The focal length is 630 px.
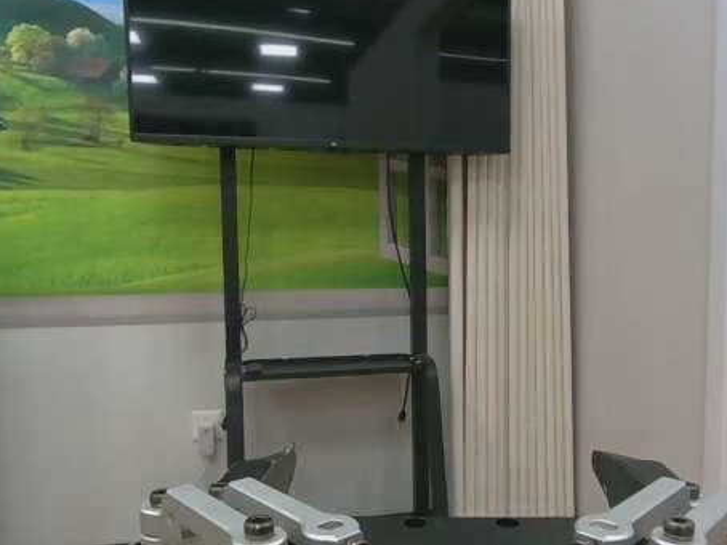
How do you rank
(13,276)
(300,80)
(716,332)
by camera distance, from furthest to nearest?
1. (13,276)
2. (300,80)
3. (716,332)

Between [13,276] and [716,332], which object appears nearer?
[716,332]

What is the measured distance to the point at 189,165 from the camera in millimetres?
1832

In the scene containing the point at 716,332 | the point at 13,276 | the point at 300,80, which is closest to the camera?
the point at 716,332

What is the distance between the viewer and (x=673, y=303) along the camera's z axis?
1419 millimetres

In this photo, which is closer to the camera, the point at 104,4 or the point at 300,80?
the point at 300,80

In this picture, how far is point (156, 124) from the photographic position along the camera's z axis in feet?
5.129

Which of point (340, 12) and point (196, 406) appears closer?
point (340, 12)

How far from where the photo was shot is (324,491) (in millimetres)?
1890

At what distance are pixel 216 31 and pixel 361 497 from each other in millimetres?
1361

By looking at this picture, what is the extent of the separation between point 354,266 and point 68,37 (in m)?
0.983

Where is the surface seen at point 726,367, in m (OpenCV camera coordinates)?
(0.737, 0.193, 1.205)

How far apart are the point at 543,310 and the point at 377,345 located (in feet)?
1.680

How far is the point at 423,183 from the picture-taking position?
180.2cm

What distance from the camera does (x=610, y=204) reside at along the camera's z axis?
168.1 cm

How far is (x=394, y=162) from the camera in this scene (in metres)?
1.911

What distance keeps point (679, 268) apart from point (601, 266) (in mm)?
338

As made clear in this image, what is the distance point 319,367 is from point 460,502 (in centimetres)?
59.8

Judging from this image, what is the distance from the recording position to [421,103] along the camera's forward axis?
1682mm

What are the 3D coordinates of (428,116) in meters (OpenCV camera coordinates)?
(0.174, -0.412, 1.686)

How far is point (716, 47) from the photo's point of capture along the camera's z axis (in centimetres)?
125.1

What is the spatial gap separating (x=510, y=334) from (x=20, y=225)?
54.68 inches

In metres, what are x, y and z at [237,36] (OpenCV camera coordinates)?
(-0.301, -0.570, 1.591)
